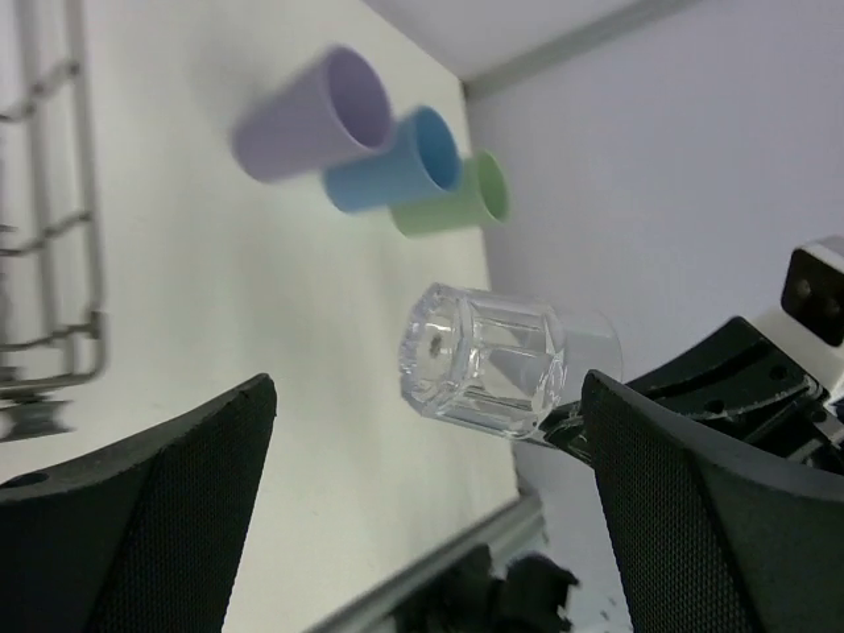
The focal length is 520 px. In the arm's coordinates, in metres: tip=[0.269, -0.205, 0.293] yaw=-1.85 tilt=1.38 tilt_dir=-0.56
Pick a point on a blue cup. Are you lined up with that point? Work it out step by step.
Blue cup: at (420, 168)
Spot straight below the gripper: (26, 445)
Error right in the image ≈ 0.205 m
Error up in the image ≈ 0.261 m
Image right, in the arm's axes = (cos(yaw), sin(yaw)) = (cos(-1.85), sin(-1.85)) = (-0.276, -0.961)
Image up, in the arm's axes = (-sin(yaw), cos(yaw)) = (0.961, -0.276)
Move = error right × image right + error up × image up = 0.205 × (-0.276, -0.961) + 0.261 × (0.961, -0.276) = (0.194, -0.269) m
Goal = tip + move = (0.269, -0.205) + (0.194, -0.269) = (0.463, -0.474) m
Length of the move = √(0.194² + (-0.269)²) = 0.332 m
Lined up (within 0.02 m)? 0.332 ≥ 0.02, so no
